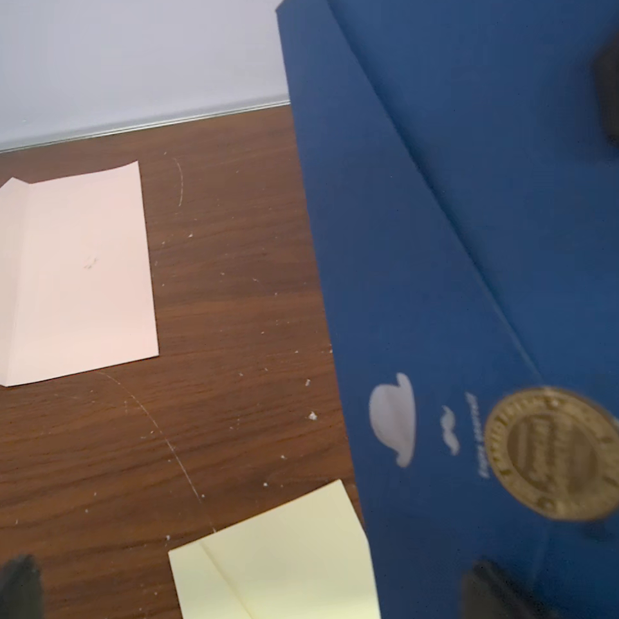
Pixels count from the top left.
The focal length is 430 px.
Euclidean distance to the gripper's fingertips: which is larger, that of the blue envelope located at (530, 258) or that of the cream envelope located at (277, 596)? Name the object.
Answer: The cream envelope
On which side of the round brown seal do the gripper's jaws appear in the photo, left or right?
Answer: Left
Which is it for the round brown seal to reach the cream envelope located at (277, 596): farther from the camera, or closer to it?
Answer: Farther
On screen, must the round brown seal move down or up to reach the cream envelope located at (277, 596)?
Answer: Down
